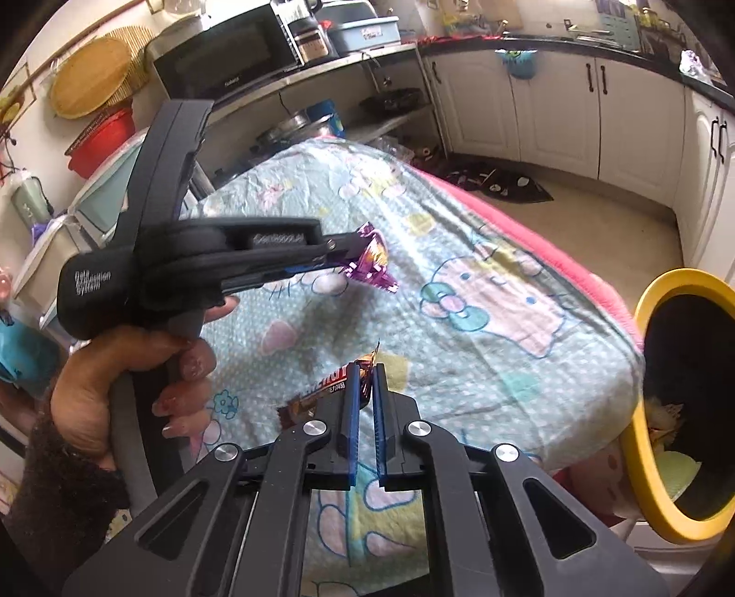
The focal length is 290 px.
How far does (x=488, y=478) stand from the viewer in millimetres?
62

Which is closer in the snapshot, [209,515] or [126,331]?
[209,515]

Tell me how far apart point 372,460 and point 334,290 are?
135mm

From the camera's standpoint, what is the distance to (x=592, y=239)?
83.3 cm

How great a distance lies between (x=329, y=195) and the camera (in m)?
0.337

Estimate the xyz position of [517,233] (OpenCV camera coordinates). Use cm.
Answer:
(12.0, -5.2, 20.1)

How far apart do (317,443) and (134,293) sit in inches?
3.41

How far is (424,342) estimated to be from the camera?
170 mm

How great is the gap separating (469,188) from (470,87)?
0.529 meters

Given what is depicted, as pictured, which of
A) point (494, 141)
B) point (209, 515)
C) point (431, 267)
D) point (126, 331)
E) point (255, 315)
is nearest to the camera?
point (209, 515)

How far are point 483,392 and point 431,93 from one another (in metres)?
1.520

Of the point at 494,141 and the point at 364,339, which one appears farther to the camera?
the point at 494,141

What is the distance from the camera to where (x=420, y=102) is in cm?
118.6

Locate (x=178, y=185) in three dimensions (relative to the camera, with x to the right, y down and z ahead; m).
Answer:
(-0.083, -0.051, 0.098)

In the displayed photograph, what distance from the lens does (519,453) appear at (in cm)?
6.2

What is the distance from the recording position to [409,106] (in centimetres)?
115.2

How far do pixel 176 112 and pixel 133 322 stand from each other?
0.106 metres

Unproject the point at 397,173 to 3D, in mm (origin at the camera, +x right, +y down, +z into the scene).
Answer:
(38, -157, 331)

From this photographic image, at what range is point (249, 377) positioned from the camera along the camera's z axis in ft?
0.632

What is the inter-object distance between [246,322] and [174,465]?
152mm

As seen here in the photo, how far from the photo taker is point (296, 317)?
0.720 ft

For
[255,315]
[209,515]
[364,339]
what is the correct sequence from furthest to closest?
[255,315], [364,339], [209,515]
